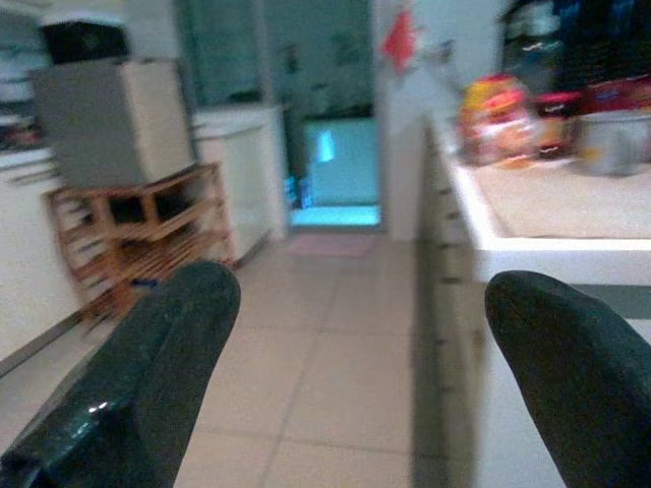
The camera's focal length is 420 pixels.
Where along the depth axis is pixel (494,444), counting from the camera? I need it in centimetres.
46.3 centimetres

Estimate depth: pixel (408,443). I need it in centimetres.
104.7 centimetres

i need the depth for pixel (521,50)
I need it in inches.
28.3 inches

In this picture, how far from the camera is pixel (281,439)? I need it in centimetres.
108.1 centimetres

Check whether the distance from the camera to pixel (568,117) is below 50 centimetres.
no

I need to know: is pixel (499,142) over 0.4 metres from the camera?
yes

